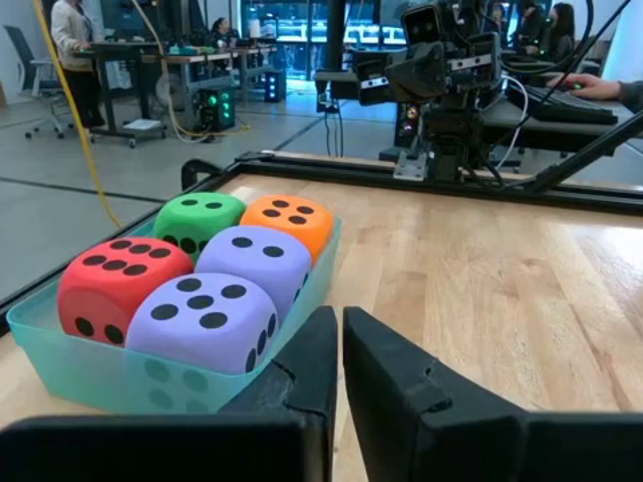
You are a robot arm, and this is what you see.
How far is the teal tray at (107, 382) to the spot at (294, 123)?
[A] 4847 mm
[B] 9058 mm
A
I need to know which of the spot at (363, 396) and the teal tray at (107, 382) is farther from the camera.
[A] the spot at (363, 396)
[B] the teal tray at (107, 382)
B
Looking at this photo, what's the depth of the spot at (240, 36)?
[A] 2695 mm
[B] 1498 mm
[C] 8725 mm
[D] 4849 mm
D
I want to know how far the spot at (375, 392) is from the camera.
[A] 121 mm
[B] 79 mm
[C] 51 mm
[D] 34 mm
B
